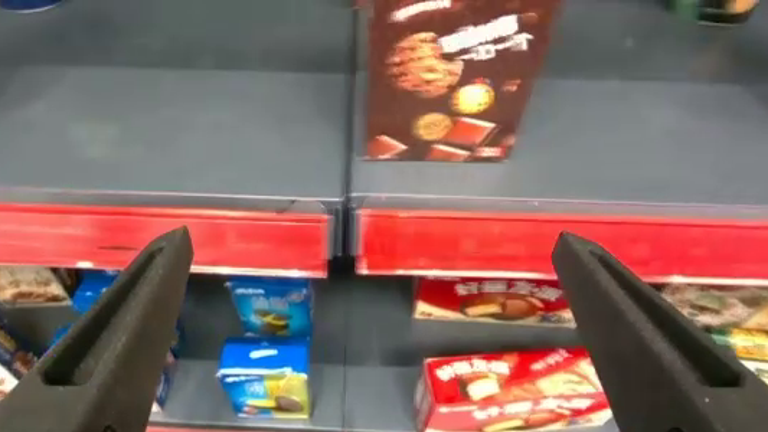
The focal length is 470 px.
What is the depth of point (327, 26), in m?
0.424
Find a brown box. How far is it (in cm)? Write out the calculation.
Position in the image: (457, 49)
Edges: (369, 80), (533, 80)
Size in pixels = 533 - 369 = 164 px
Physical size ≈ 9.5 cm
Depth = focal length · physical size / size in pixels = 470 · 9.5 / 164 = 27.2 cm
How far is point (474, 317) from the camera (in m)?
0.686
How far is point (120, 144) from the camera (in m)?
0.314
